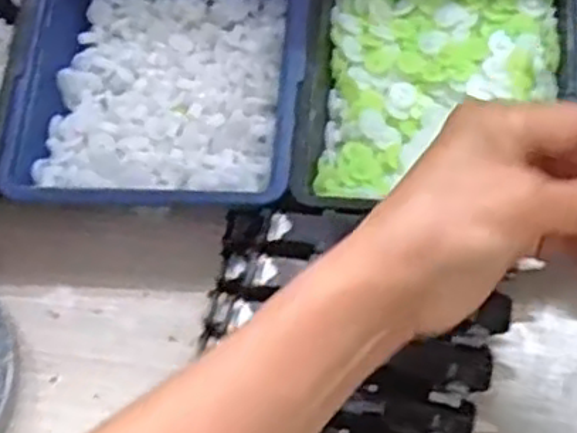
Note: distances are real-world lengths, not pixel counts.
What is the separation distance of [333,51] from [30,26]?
0.163 m

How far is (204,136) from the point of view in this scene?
444 millimetres

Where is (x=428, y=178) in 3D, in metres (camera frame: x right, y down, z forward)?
(0.048, -0.013, 0.285)

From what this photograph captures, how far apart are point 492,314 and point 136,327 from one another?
18.8cm

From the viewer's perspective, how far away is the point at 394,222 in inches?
11.11

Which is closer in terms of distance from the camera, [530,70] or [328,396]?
[328,396]

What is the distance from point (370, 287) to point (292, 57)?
0.623 feet

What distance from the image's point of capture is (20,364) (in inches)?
17.00

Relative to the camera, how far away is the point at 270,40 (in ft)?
1.546

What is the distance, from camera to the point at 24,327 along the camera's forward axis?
0.440 m

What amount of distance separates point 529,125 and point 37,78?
272 mm

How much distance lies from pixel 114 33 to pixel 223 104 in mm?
86

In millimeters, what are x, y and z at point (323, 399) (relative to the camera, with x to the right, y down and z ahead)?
(12, 63, 291)

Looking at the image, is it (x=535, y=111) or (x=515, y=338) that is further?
(x=515, y=338)

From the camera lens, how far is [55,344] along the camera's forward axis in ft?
1.447

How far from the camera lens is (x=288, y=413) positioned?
0.285m

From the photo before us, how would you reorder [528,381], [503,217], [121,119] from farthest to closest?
[121,119] > [528,381] > [503,217]

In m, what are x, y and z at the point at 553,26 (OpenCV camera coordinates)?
(0.141, -0.101, 0.434)

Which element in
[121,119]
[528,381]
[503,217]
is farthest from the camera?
[121,119]

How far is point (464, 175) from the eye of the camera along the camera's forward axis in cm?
28.3

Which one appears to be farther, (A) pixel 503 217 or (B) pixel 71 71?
(B) pixel 71 71

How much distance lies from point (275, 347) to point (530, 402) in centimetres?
17.6

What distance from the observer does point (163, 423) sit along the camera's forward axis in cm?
28.1
